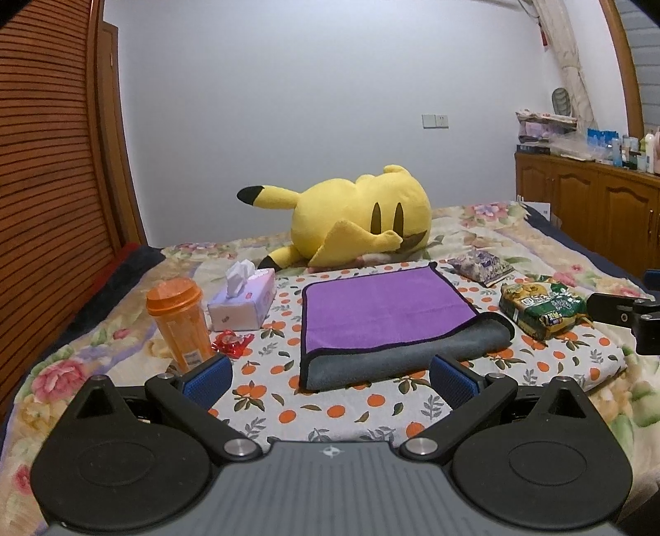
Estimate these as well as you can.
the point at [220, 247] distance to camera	103.9 cm.
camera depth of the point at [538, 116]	133.5 cm.
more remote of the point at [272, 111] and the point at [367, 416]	The point at [272, 111].
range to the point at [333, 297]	58.8 cm.
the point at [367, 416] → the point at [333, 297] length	30.0 cm.
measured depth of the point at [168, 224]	179.0 cm.
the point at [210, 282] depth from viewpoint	78.3 cm.
